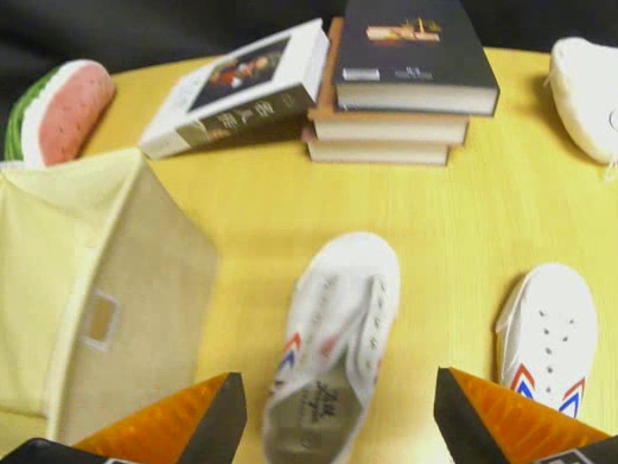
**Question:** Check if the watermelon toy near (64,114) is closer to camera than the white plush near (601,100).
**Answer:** No.

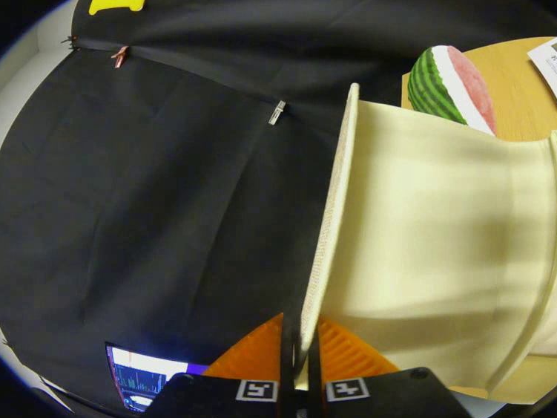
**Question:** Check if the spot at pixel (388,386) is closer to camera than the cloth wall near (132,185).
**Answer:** Yes.

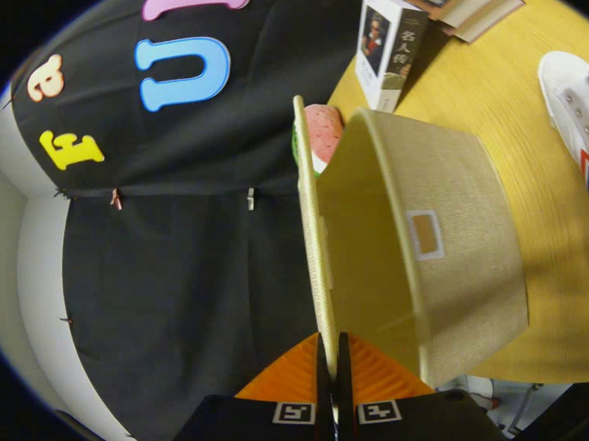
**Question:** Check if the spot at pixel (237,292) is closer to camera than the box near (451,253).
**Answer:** No.

